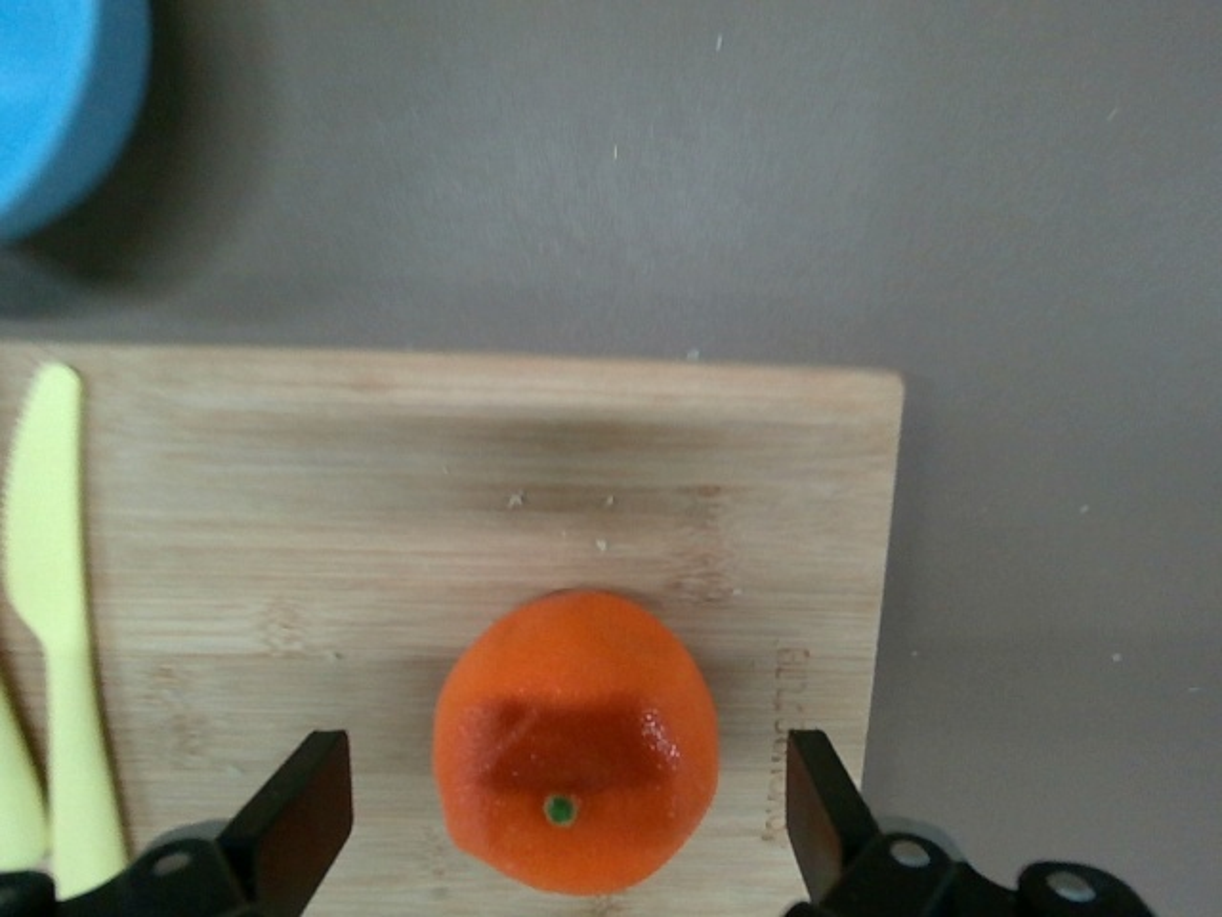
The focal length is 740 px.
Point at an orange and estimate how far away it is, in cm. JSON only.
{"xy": [575, 747], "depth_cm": 17.1}
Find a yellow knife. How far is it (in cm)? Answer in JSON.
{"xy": [50, 572], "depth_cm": 20.9}
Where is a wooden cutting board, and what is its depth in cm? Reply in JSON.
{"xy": [384, 495], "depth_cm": 21.2}
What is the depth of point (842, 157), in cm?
21.4
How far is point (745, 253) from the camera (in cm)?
21.8
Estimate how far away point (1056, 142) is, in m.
0.215
